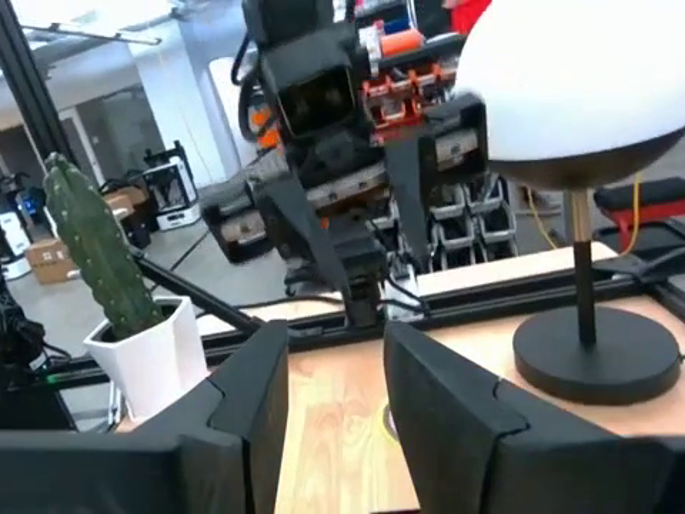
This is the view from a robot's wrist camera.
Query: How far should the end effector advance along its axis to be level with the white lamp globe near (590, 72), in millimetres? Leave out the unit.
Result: 280
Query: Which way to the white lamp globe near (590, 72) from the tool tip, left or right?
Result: right
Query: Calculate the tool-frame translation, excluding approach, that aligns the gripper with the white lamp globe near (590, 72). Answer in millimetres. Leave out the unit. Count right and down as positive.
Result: (219, -68)
